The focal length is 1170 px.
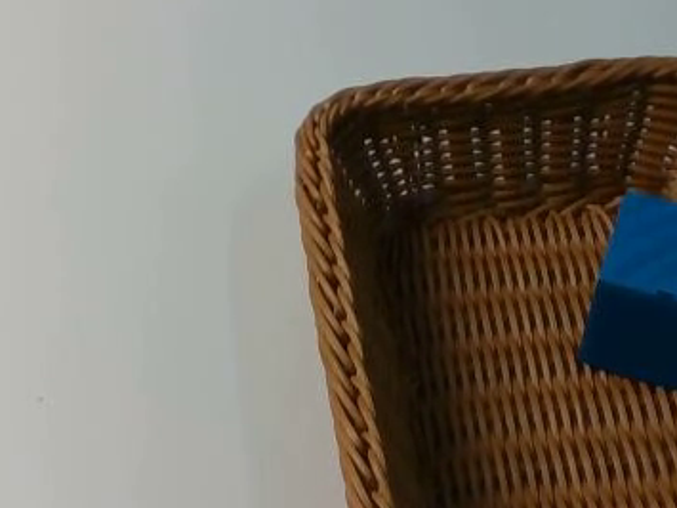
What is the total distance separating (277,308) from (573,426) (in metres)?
0.135

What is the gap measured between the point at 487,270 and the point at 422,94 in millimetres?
80

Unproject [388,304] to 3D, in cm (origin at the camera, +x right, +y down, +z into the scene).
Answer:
(2.1, 2.1, 49.1)

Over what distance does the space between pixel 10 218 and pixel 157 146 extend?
0.257 feet

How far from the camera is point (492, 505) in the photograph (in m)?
0.427

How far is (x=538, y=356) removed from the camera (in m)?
0.473

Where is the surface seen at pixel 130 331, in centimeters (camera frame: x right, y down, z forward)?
(-8.8, 3.3, 49.4)

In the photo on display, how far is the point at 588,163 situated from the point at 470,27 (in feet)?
0.455

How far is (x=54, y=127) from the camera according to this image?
1.904 feet

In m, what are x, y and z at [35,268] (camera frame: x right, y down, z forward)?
(-0.134, 0.007, 0.519)

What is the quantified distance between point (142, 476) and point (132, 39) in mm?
269

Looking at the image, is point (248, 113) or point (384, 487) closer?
point (384, 487)

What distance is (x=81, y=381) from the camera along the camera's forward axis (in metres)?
0.477

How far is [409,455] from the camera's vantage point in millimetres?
433

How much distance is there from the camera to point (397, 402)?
0.443 metres

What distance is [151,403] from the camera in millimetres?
469

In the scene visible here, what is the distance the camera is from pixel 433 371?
46.8 cm

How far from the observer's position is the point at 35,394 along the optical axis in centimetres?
47.3

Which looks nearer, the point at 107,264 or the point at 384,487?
the point at 384,487

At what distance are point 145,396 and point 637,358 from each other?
19.6 cm
